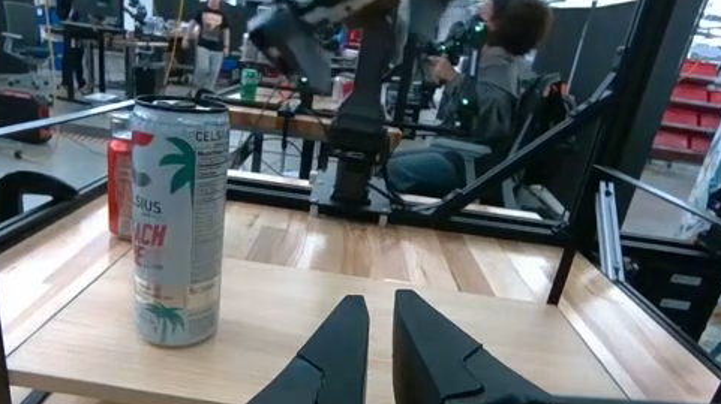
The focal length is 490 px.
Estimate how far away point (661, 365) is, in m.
0.46
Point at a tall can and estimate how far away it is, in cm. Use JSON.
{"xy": [180, 126], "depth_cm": 27.8}
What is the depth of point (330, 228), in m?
0.71
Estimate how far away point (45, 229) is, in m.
0.58
